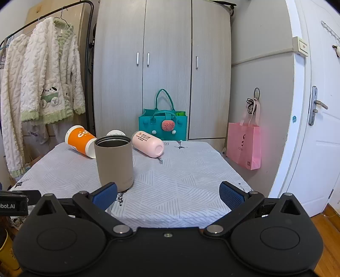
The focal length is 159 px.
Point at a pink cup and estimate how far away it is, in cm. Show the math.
Position in the image: (147, 143)
Opposite edges: (143, 153), (152, 135)
Size in pixels = sqrt((152 - 143)^2 + (153 - 135)^2) = 20 px
True size: about 6.1 cm
Depth = focal length * true size / size in pixels = 159 * 6.1 / 20 = 48.5 cm
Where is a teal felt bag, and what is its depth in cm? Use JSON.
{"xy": [163, 126], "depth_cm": 94.1}
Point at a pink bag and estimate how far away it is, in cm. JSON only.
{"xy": [244, 147], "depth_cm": 93.9}
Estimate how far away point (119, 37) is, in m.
0.883
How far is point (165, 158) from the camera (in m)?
0.486
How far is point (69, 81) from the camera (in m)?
0.829
